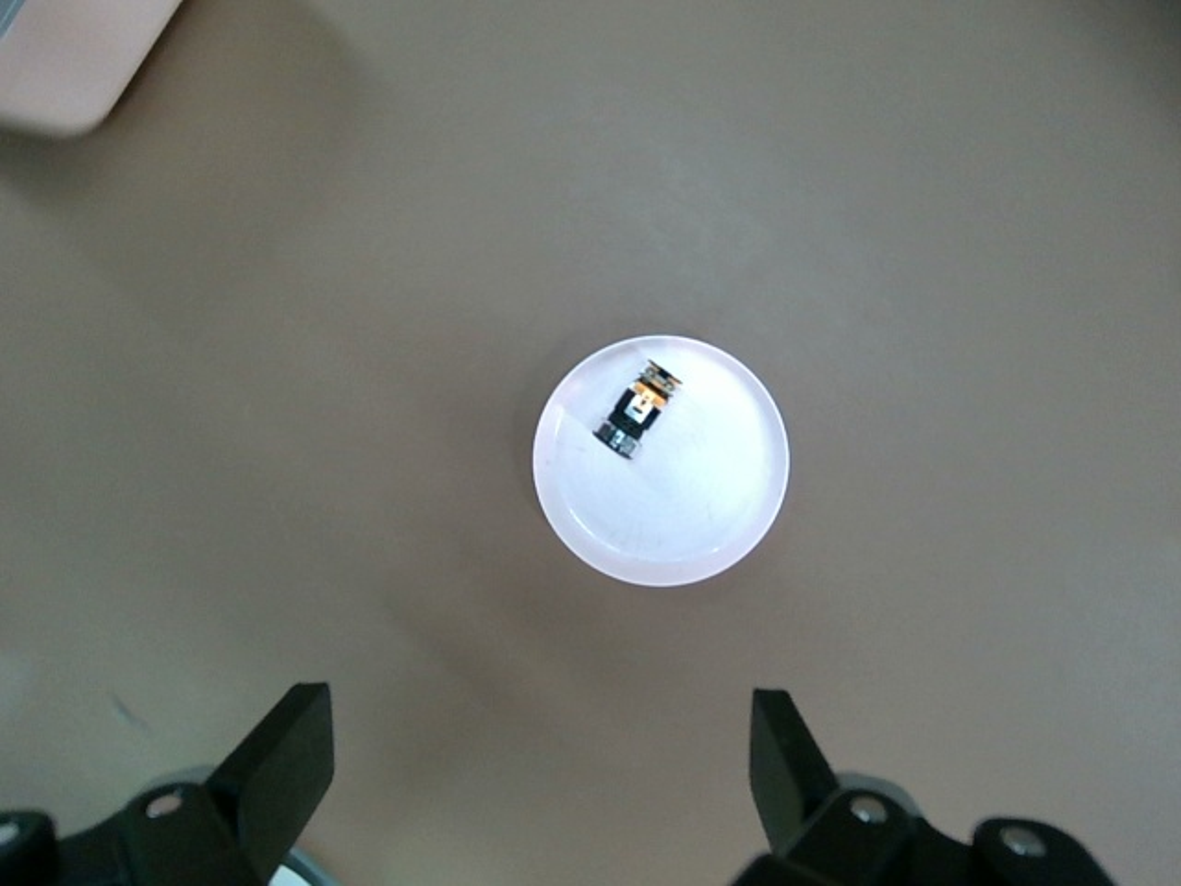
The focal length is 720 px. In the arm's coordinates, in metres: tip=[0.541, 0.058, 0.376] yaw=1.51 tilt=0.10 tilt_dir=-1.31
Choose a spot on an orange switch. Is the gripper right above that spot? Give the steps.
Orange switch: pixel (635, 414)
Spot straight below the gripper: (621, 455)
Error right in the picture ≈ 0.010 m
Error up in the picture ≈ 0.031 m
Picture right, in the arm's axes = (cos(yaw), sin(yaw)) = (cos(1.51), sin(1.51)) = (0.061, 0.998)
Picture up, in the arm's axes = (-sin(yaw), cos(yaw)) = (-0.998, 0.061)
Move = error right × picture right + error up × picture up = 0.010 × (0.061, 0.998) + 0.031 × (-0.998, 0.061) = (-0.030, 0.012) m
Target = tip + move = (0.541, 0.058) + (-0.030, 0.012) = (0.511, 0.070) m
Distance to move = √((-0.030)² + 0.012²) = 0.032 m
Lined up (within 0.02 m)? 0.032 ≥ 0.02, so no
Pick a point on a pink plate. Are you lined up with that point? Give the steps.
Pink plate: pixel (711, 526)
Spot straight below the gripper: (621, 455)
Error right in the picture ≈ 0.067 m
Error up in the picture ≈ -0.057 m
Picture right, in the arm's axes = (cos(yaw), sin(yaw)) = (cos(1.51), sin(1.51)) = (0.061, 0.998)
Picture up, in the arm's axes = (-sin(yaw), cos(yaw)) = (-0.998, 0.061)
Move = error right × picture right + error up × picture up = 0.067 × (0.061, 0.998) + (-0.057) × (-0.998, 0.061) = (0.061, 0.063) m
Target = tip + move = (0.541, 0.058) + (0.061, 0.063) = (0.602, 0.121) m
Distance to move = √(0.061² + 0.063²) = 0.088 m
Lined up (within 0.02 m)? 0.088 ≥ 0.02, so no
